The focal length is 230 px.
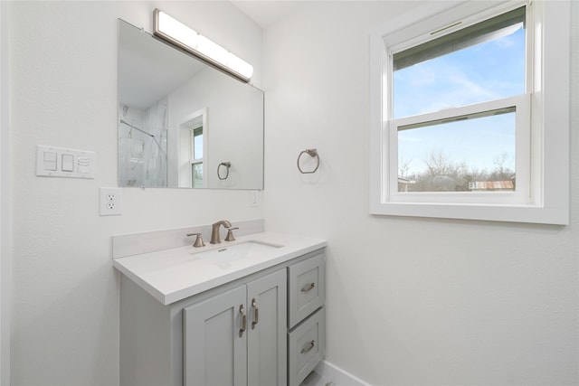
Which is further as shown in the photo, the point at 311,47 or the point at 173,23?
the point at 311,47

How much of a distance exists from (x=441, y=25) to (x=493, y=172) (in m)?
0.74

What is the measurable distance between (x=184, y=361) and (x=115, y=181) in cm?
81

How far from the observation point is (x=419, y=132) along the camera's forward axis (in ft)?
3.95

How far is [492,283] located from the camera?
95 cm

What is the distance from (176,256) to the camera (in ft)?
3.58

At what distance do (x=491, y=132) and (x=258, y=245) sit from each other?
1332mm

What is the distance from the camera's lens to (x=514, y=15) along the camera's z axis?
3.25 feet

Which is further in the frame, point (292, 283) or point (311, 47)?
point (311, 47)

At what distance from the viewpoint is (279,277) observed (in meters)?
1.07

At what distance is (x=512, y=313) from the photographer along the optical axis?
92 cm

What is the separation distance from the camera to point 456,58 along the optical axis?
112 cm

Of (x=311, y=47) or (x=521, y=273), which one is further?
(x=311, y=47)

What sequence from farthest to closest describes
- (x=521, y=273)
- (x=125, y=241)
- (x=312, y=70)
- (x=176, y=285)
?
1. (x=312, y=70)
2. (x=125, y=241)
3. (x=521, y=273)
4. (x=176, y=285)

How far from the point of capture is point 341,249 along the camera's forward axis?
1357 millimetres

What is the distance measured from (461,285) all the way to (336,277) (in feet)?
2.01

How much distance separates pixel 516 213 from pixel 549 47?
616mm

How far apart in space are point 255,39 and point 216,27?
0.35m

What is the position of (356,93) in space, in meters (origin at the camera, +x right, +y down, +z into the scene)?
(0.38, -0.57, 1.30)

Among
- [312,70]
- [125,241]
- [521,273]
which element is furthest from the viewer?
[312,70]

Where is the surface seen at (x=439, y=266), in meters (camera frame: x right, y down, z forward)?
(0.70, 0.34, 1.07)

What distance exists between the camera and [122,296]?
3.39 feet

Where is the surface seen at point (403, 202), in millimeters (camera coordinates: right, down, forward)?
(586, 51, 1182)
